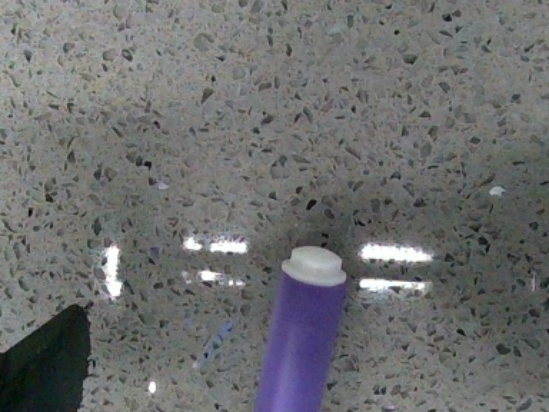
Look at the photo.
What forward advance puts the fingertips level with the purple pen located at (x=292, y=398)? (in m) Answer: 0.011m.
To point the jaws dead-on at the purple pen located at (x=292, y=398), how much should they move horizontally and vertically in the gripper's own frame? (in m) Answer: 0.004m to the left, 0.031m down.
